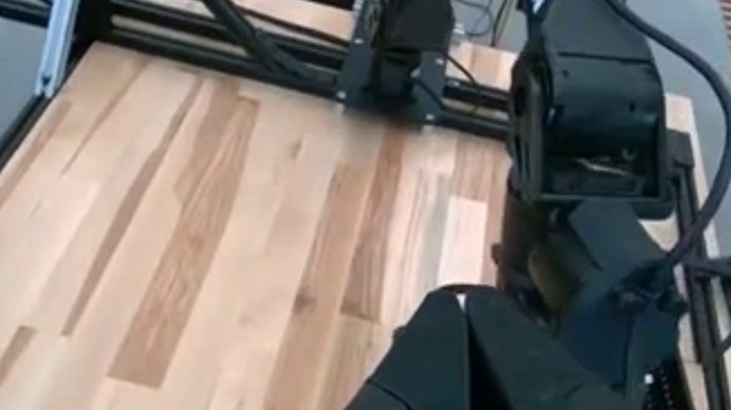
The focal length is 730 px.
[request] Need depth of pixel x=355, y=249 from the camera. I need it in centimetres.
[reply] 74.4 centimetres.
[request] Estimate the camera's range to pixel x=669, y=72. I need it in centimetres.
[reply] 263.4 centimetres.
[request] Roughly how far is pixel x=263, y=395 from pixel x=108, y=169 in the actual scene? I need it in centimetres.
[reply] 30.2 centimetres.
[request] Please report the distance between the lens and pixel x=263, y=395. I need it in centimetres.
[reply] 62.6 centimetres.
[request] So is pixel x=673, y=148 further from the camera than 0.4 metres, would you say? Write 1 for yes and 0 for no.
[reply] 1
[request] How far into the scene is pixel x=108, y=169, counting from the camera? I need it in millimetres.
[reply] 760 millimetres.
